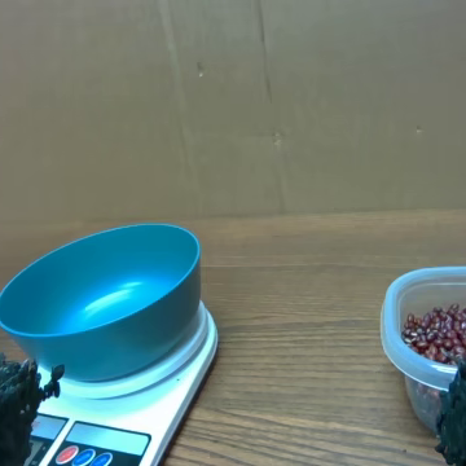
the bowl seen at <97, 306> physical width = 138 millimeters
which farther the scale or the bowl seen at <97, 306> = the bowl
